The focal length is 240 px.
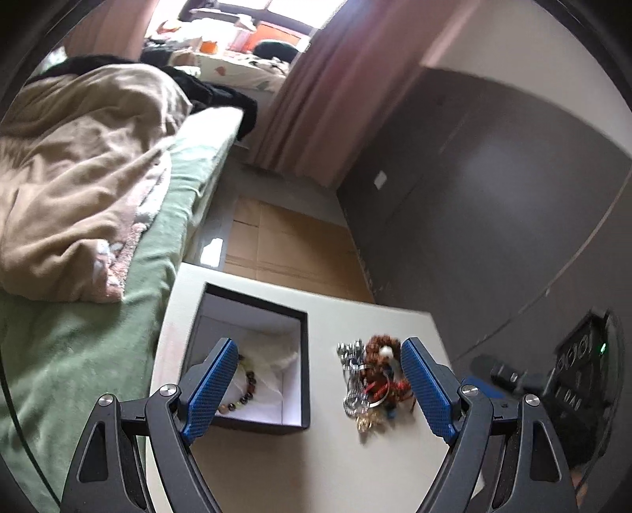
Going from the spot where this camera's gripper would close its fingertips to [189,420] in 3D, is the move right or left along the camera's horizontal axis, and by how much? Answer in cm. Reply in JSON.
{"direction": "left", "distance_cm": 4.3}

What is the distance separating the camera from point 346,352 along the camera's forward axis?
30.0cm

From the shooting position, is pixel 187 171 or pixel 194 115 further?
pixel 194 115

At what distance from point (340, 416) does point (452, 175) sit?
97.9 centimetres

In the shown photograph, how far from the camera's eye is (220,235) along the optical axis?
0.964m

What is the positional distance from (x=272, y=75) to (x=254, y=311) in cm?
152.8

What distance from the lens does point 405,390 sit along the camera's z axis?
27.6 centimetres

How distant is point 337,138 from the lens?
1.377 m

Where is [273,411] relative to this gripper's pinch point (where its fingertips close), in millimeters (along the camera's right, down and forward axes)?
(-43, 98, 76)

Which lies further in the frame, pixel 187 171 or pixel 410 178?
pixel 410 178

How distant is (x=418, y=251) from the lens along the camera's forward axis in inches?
37.25

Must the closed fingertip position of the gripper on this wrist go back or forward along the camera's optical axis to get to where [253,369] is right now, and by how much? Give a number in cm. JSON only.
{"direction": "forward", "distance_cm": 9.4}

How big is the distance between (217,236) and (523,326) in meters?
1.148

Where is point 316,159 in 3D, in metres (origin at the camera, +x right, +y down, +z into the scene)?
(-0.011, -0.766, 1.488)

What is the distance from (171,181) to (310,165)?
130.8 centimetres

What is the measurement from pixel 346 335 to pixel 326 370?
66 millimetres

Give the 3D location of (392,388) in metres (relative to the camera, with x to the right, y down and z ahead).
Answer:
(0.092, 0.140, 0.267)

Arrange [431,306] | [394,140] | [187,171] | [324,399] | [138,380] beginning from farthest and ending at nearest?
[394,140], [431,306], [187,171], [324,399], [138,380]

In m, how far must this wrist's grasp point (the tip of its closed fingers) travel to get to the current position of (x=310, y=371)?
0.152

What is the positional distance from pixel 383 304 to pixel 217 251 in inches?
29.63

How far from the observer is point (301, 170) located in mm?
1523

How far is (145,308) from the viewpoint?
219mm

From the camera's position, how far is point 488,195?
0.674 m

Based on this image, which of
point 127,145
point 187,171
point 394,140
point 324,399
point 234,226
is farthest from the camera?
point 394,140

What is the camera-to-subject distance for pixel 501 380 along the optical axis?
128 millimetres

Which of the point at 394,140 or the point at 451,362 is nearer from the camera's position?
the point at 451,362

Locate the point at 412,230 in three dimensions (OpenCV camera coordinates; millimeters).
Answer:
(415, -195, 1004)
